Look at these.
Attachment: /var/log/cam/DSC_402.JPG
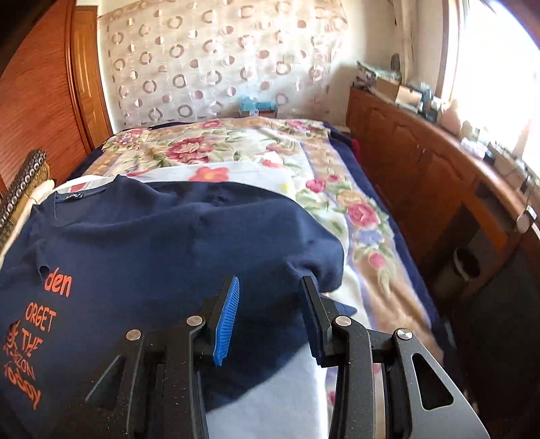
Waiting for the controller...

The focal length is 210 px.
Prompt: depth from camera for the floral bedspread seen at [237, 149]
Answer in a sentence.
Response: The distance from the camera to the floral bedspread seen at [237, 149] is 866 mm.

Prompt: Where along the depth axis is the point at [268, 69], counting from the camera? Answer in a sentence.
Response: Relative to the camera, the point at [268, 69] sits at a depth of 1376 mm.

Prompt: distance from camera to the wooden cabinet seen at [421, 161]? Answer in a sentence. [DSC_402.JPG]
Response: The range from the camera to the wooden cabinet seen at [421, 161] is 860 mm.

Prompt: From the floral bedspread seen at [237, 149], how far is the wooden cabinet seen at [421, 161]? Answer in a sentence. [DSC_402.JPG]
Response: In the real scene, the floral bedspread seen at [237, 149] and the wooden cabinet seen at [421, 161] are separated by 937 mm, point to point.

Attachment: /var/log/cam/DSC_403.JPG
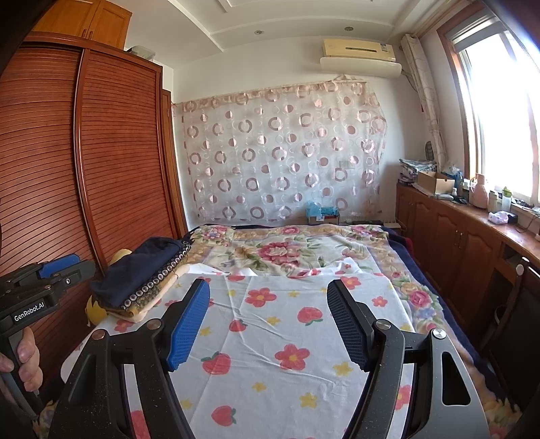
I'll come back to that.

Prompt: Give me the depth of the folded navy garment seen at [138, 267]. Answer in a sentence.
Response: The camera's distance to the folded navy garment seen at [138, 267] comes out to 436 mm.

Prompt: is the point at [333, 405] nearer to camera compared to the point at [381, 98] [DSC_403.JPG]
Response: Yes.

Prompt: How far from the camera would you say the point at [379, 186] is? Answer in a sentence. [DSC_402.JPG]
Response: The distance from the camera to the point at [379, 186] is 1317 mm.

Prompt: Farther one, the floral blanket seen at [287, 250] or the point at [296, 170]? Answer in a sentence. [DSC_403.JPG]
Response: Of the floral blanket seen at [287, 250] and the point at [296, 170], the one with the larger depth is the point at [296, 170].

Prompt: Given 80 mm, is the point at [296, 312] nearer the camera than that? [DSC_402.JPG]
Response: No.

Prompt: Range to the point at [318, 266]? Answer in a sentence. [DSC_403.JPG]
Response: Relative to the camera, the point at [318, 266] sits at a depth of 1075 mm.

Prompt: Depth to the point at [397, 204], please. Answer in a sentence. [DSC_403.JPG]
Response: From the lens, the point at [397, 204] is about 1911 mm away.

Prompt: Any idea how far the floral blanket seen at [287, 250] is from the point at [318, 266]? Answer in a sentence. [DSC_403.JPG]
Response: The actual distance between the floral blanket seen at [287, 250] and the point at [318, 266] is close to 261 mm.

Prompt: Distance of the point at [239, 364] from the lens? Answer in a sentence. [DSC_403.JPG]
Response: The distance from the camera to the point at [239, 364] is 303 mm.

